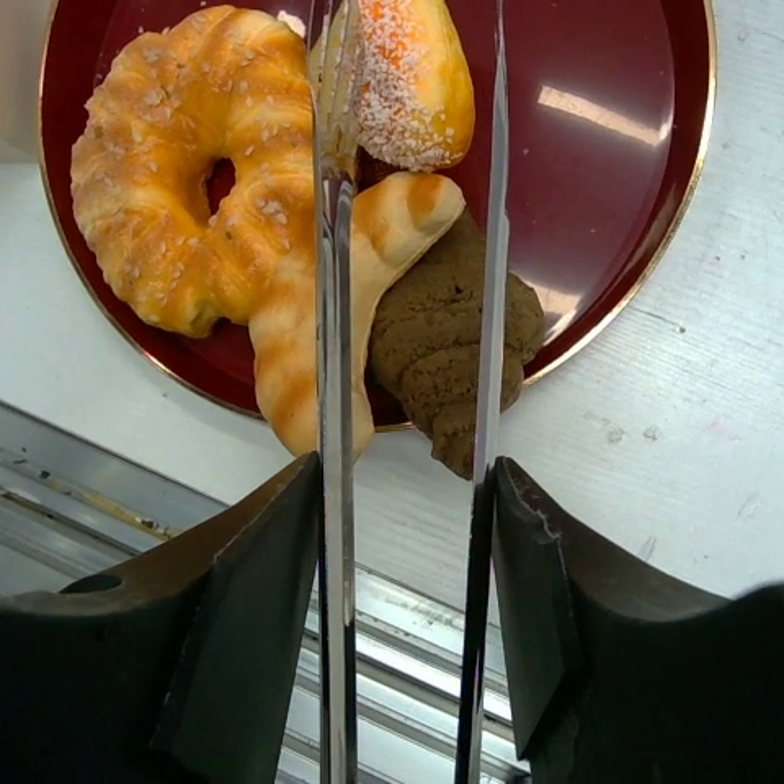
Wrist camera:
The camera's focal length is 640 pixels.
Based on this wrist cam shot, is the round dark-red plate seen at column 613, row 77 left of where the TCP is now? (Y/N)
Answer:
N.
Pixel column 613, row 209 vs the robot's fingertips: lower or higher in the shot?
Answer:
Higher.
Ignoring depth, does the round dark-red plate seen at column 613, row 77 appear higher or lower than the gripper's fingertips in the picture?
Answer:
Higher.
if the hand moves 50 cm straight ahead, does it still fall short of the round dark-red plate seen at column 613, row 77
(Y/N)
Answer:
N.
